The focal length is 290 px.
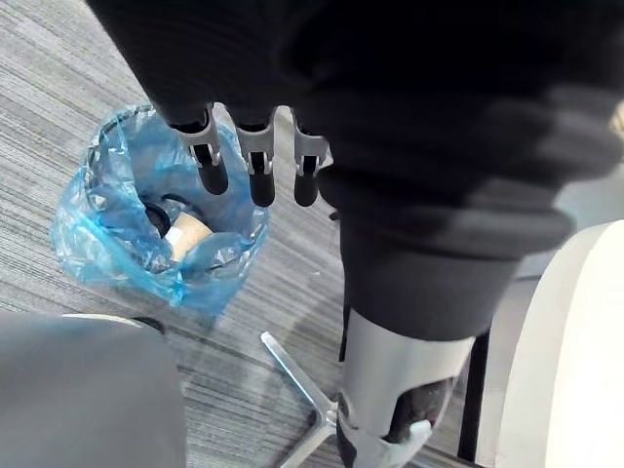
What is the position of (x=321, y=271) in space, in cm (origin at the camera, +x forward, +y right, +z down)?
(75.8, 0.5, 7.1)

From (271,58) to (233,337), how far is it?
2.064 feet

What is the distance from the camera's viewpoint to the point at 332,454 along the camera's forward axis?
69.1 centimetres

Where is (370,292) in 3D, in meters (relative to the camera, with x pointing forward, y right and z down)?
(0.065, 0.011, 0.011)

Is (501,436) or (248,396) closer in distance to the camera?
(501,436)

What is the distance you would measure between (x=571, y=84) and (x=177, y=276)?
36.1 cm

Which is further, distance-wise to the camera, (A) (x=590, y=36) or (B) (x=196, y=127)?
(B) (x=196, y=127)

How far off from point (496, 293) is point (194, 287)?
0.335 m

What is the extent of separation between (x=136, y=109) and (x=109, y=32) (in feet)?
1.171

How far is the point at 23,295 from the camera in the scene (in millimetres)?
466

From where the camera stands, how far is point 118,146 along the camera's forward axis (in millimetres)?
358

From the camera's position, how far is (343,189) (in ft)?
0.204

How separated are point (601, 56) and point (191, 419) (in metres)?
0.682

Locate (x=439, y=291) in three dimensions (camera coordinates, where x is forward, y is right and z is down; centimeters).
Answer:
(5.7, 2.3, 0.9)

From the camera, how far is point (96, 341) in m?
0.136

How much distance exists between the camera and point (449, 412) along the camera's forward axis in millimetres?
861

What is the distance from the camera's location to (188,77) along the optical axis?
0.072m

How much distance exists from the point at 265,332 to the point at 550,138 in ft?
2.172

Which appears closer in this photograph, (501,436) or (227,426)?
(501,436)

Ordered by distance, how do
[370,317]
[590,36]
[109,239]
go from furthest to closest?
[109,239]
[370,317]
[590,36]

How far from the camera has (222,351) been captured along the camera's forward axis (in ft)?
1.977

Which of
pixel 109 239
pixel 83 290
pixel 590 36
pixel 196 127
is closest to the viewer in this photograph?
pixel 590 36

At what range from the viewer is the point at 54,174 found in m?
0.510
